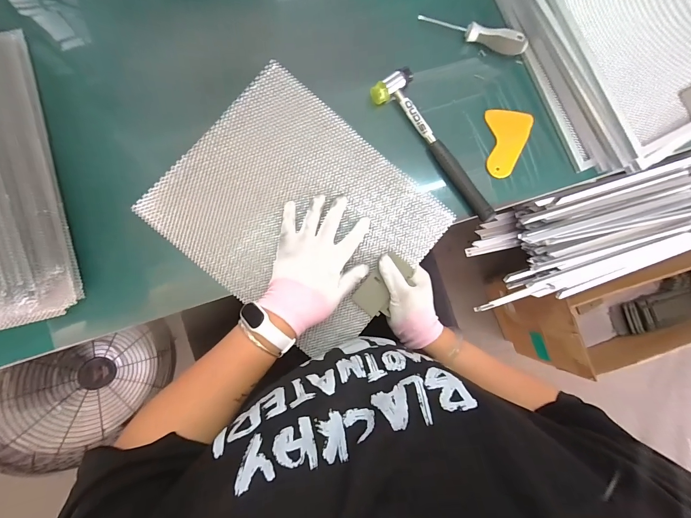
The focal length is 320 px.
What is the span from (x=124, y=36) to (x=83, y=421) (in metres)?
0.886

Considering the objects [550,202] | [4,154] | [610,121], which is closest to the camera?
[4,154]

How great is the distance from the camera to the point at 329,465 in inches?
9.15

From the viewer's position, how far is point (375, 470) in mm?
228

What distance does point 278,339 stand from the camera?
358 millimetres

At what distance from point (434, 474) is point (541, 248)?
1.668 feet

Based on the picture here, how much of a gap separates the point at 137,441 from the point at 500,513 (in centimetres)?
31.8

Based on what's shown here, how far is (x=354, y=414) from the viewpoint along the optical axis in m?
0.270

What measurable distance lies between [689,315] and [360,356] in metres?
1.086

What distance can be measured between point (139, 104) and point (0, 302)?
0.621 metres

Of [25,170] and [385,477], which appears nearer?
[385,477]

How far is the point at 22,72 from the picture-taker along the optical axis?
393mm

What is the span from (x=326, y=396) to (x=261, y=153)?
1.048 ft

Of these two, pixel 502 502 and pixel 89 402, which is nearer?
pixel 502 502

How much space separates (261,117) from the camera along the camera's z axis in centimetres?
42.7

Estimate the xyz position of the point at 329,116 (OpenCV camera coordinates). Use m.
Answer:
(-0.021, -0.197, 0.435)

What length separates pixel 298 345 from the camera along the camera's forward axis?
422mm

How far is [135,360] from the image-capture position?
2.993 ft

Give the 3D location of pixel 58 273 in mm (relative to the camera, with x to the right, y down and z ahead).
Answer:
(-332, 17, 369)

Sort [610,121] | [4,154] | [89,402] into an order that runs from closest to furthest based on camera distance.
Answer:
[4,154] < [610,121] < [89,402]

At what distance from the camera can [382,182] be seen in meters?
0.437

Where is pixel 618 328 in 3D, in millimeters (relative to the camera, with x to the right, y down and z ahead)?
(780, 199, 894)

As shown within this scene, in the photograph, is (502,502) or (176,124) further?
(176,124)
